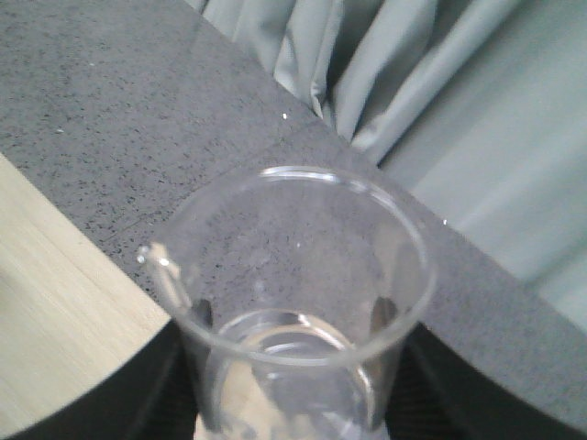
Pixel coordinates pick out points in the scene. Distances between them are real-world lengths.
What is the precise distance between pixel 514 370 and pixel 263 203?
341mm

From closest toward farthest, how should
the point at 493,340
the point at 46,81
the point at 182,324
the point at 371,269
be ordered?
the point at 182,324, the point at 371,269, the point at 46,81, the point at 493,340

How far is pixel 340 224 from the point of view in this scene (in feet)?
0.461

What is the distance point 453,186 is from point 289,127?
0.637ft

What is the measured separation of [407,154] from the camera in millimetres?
515

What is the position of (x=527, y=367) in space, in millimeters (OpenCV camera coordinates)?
(203, 138, 399)

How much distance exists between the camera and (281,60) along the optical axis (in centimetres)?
53.1

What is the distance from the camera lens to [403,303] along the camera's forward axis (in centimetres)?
10.9

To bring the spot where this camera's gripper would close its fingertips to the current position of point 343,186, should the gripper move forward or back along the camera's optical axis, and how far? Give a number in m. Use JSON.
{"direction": "forward", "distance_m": 0.030}

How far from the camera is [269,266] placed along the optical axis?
143 mm

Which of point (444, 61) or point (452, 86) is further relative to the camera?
point (452, 86)

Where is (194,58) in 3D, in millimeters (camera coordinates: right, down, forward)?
(-108, -161, 477)

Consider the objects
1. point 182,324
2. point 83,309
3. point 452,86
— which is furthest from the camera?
point 452,86

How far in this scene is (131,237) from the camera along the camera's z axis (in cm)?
29.8

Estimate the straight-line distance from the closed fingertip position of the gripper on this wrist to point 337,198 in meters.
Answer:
0.046

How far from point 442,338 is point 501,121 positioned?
22.9 cm

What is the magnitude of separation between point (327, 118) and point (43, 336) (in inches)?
14.97

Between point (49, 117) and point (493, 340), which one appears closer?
point (49, 117)

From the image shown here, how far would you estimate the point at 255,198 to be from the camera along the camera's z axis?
0.150 m

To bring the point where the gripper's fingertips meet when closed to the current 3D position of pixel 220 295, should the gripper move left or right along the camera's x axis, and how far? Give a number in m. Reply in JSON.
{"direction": "left", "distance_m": 0.022}

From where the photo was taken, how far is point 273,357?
0.067 meters

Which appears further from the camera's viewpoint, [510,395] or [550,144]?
[550,144]

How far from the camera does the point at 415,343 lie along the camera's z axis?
89mm

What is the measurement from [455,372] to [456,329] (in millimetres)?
338

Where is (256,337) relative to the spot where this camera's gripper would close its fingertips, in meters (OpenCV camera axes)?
(-0.010, -0.002, -0.013)

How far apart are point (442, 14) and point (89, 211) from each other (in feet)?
1.146

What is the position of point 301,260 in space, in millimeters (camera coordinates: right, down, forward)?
(1, 16, 139)
